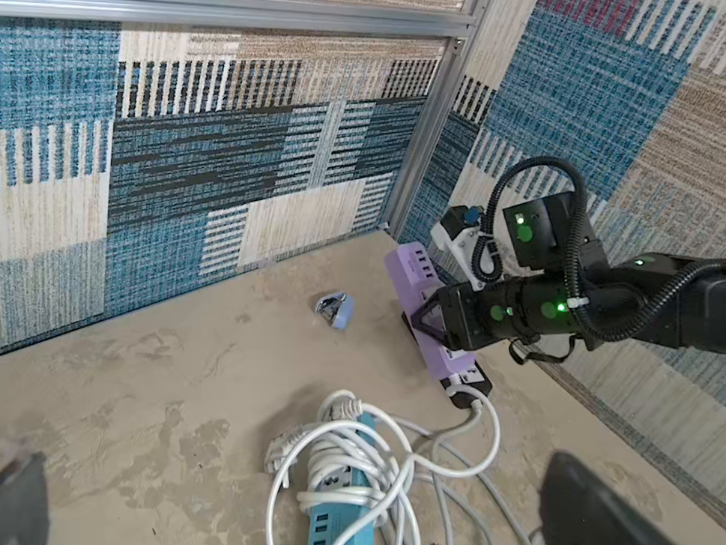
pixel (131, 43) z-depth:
17.0 in
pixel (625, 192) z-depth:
28.9 in
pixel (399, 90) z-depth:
30.6 in
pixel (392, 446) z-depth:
24.7 in
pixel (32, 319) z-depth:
21.0 in
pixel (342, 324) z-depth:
28.7 in
